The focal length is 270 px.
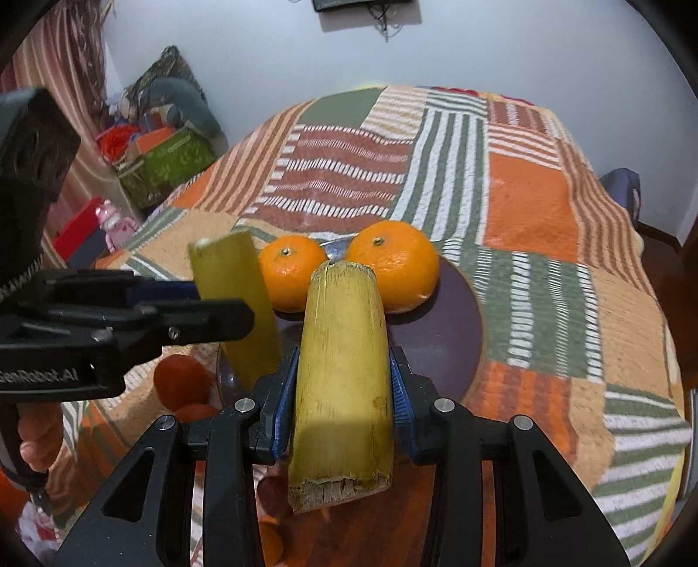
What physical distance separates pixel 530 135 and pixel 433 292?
0.351 m

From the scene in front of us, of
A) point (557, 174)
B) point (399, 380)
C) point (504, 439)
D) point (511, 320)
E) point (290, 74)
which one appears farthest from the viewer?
point (290, 74)

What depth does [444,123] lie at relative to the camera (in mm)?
342

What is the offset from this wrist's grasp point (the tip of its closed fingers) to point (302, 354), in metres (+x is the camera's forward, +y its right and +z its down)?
(-0.027, -0.016, -0.011)

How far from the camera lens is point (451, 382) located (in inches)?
5.42

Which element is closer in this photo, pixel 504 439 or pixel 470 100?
pixel 504 439

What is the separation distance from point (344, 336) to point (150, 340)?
7.0 centimetres

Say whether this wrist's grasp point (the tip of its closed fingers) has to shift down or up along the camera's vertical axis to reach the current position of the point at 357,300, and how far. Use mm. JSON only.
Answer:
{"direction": "up", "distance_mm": 32}

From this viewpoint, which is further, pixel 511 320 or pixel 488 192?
pixel 488 192

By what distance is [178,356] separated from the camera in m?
0.170

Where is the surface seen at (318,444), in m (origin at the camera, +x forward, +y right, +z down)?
(0.074, -0.007, 0.048)

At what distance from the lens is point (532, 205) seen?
232 mm

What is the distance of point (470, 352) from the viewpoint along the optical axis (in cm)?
14.5

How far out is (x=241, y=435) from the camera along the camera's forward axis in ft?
0.212

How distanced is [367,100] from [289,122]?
0.142 metres

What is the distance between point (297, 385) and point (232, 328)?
3.8 centimetres

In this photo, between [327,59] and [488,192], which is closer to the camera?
[488,192]

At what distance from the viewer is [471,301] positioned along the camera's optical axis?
167mm

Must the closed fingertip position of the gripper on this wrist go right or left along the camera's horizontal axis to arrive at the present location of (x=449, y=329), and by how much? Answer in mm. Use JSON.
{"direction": "right", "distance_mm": 69}

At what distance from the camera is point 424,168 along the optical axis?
30.7 centimetres

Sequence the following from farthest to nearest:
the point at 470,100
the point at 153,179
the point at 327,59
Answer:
the point at 153,179 > the point at 327,59 > the point at 470,100

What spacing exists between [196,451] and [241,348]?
2.84 inches

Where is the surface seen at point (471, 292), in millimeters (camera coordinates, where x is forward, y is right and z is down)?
(171, 90, 3)

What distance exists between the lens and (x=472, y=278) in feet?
0.647

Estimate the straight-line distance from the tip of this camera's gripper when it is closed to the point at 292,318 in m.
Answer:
0.093

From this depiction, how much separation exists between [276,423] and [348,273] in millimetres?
75

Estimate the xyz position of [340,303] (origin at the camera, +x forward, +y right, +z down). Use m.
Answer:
(0.112, 0.000, 0.006)
